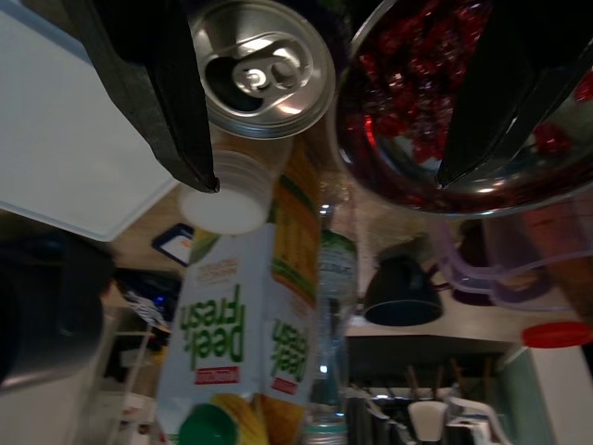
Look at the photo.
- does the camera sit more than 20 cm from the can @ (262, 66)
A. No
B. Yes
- A. No
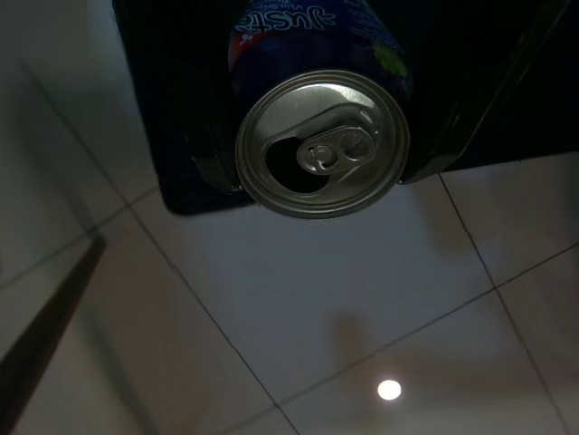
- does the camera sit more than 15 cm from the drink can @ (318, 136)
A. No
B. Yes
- A. No
